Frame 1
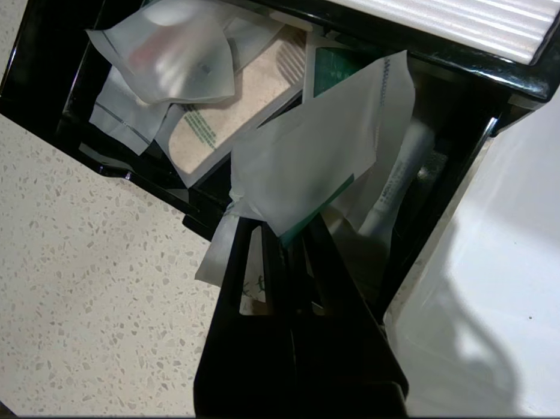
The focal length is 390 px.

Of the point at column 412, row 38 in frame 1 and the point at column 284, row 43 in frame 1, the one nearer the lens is the point at column 412, row 38 in frame 1.
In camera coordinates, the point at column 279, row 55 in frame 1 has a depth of 172 millimetres.
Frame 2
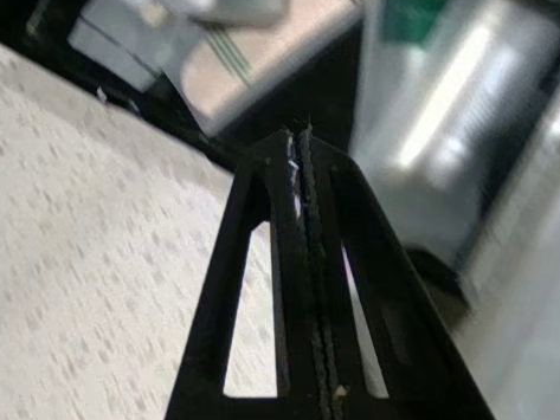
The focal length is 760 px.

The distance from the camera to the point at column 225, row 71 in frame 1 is 164 millimetres.
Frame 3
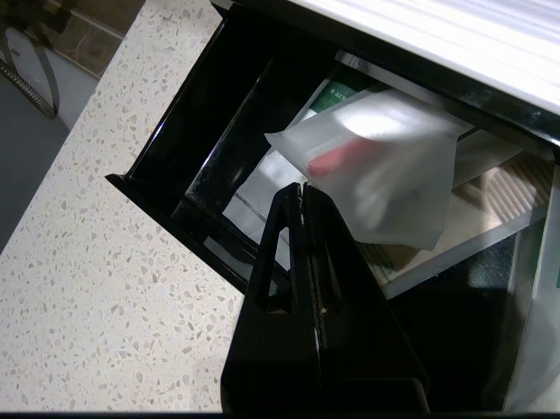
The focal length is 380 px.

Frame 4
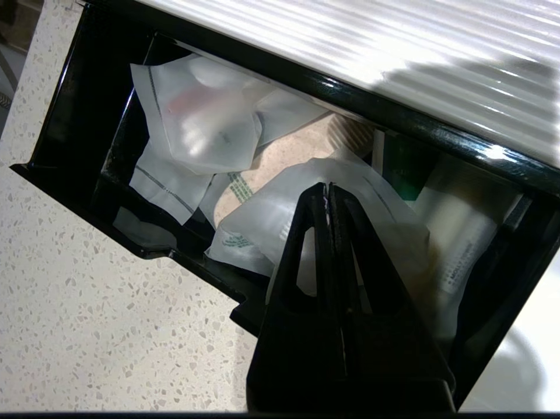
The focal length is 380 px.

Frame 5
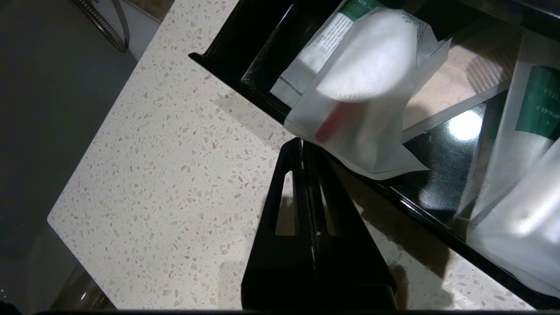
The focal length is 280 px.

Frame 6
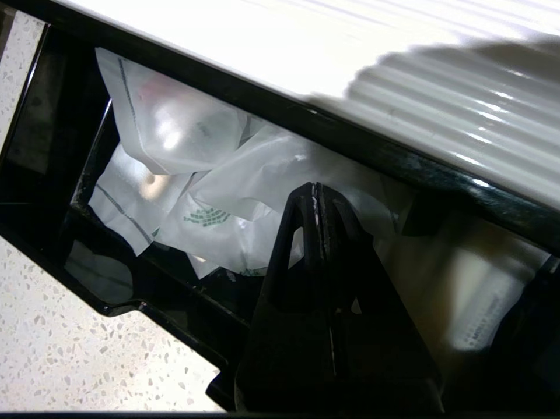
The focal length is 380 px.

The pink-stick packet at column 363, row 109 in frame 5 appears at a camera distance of 126 millimetres.
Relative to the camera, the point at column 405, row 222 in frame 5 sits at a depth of 163 millimetres.
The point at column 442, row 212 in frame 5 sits 147 millimetres from the camera.
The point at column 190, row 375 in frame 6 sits 183 millimetres from the camera.
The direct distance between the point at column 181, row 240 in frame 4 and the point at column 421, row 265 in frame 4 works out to 106 millimetres.
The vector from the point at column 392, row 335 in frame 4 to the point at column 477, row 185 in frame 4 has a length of 78 millimetres.
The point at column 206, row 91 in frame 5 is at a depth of 216 millimetres.
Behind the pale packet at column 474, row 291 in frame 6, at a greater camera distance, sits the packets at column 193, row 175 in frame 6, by 39 millimetres.
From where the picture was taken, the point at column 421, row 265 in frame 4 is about 127 millimetres away.
